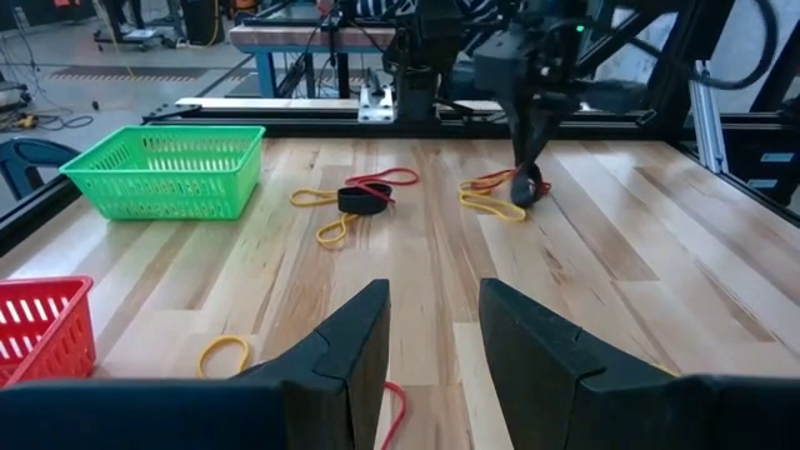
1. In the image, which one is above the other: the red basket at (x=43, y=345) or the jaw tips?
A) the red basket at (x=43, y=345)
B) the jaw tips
B) the jaw tips
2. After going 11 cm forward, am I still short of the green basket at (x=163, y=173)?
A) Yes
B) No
A) Yes
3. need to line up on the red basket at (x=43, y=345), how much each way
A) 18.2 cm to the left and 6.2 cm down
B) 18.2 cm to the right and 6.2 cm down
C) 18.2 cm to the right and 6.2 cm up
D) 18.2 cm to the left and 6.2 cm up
A) 18.2 cm to the left and 6.2 cm down
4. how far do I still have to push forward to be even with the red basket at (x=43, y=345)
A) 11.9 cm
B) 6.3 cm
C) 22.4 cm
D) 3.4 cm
B) 6.3 cm
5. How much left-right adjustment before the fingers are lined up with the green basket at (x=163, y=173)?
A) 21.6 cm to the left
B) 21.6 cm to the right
A) 21.6 cm to the left
